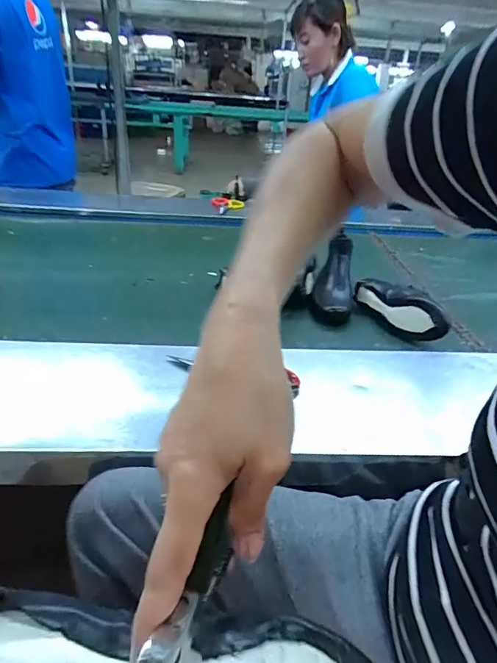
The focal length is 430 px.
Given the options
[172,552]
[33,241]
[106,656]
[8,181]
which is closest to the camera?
[172,552]

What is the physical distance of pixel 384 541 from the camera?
1.350 feet

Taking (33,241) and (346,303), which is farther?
(33,241)

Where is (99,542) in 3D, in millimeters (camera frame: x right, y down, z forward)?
(-151, 215, 436)

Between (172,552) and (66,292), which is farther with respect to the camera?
(66,292)

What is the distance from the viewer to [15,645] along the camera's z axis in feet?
0.734

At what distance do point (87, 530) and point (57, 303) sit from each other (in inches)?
21.07

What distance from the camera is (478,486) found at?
21.0 cm

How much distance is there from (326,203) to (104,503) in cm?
35.3

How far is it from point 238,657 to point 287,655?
0.088 feet

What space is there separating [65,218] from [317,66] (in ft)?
3.552

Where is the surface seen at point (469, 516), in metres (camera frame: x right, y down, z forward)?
(0.185, 0.155, 0.359)

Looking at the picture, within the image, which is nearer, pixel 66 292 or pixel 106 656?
pixel 106 656

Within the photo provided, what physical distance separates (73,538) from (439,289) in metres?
0.920

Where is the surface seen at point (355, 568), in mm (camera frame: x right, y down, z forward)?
(97, 214, 388)

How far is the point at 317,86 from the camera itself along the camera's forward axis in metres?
1.590

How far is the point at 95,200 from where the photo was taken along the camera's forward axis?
1.377 meters

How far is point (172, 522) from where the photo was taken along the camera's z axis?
19.9cm

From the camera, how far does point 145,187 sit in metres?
2.023

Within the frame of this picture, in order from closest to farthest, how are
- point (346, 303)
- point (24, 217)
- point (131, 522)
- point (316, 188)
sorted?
point (316, 188) → point (131, 522) → point (346, 303) → point (24, 217)

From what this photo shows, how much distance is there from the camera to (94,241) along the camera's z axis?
3.881 feet

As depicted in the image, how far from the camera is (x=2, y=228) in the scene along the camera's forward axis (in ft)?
3.966

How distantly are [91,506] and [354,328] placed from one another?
0.583 metres
